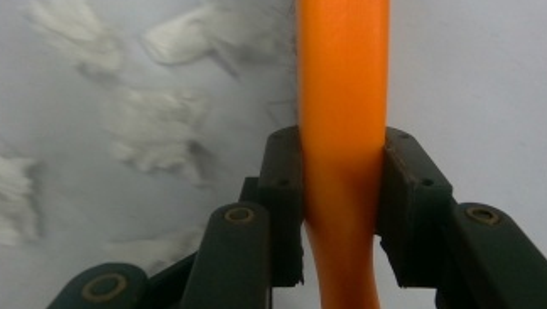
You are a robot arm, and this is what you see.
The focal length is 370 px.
Query: how far between point (x=189, y=215) and point (x=276, y=61)
Answer in cm. Just the number.
Result: 7.6
Query: Tell me the distance from the camera to point (x=424, y=32). Answer in cm. Just the number.
Result: 16.2
Query: How far is point (x=129, y=53) from me, looking through this camera, in cm? Just the number.
Result: 15.6
